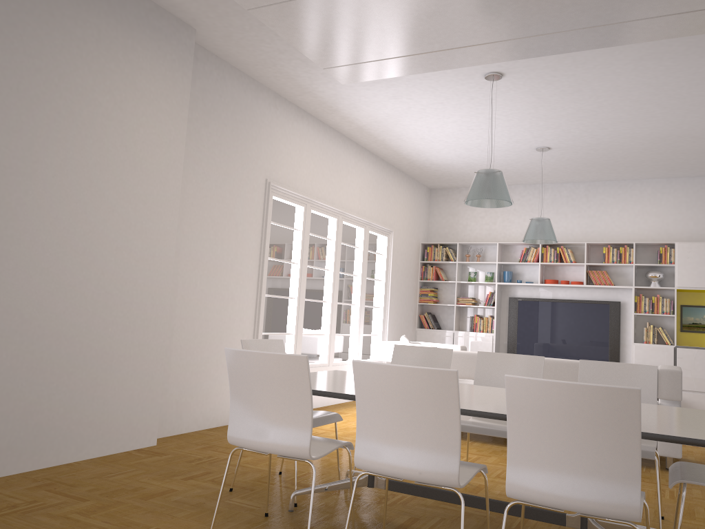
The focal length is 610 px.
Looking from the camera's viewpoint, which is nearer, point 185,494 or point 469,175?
point 185,494

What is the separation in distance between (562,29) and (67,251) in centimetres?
388

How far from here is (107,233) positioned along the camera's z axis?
446cm

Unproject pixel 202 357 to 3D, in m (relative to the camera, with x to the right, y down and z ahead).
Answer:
(-1.39, 0.98, 5.63)

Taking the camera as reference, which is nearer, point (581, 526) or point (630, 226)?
point (581, 526)

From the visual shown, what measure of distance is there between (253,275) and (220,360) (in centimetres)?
95

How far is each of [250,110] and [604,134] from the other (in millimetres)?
4241

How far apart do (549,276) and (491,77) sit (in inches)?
186

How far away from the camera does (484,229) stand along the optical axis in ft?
34.1

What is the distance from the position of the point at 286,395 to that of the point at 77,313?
7.07ft

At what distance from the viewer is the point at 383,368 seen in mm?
2541

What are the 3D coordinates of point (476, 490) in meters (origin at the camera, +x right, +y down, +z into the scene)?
(0.84, 1.62, 4.14)

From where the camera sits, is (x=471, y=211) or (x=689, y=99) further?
(x=471, y=211)

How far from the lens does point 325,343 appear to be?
7730mm

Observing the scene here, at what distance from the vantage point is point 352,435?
5.82 m

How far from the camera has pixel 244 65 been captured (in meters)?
5.99

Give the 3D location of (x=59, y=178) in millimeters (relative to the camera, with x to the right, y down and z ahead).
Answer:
(-1971, -491, 4107)

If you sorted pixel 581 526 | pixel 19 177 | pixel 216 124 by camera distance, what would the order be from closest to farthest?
pixel 581 526 < pixel 19 177 < pixel 216 124

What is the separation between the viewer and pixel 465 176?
986 centimetres

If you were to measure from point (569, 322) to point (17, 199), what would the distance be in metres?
7.92

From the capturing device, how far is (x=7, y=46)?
3.78 metres

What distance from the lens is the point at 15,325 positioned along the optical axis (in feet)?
12.6

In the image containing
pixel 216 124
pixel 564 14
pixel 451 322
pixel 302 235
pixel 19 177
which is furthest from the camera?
pixel 451 322
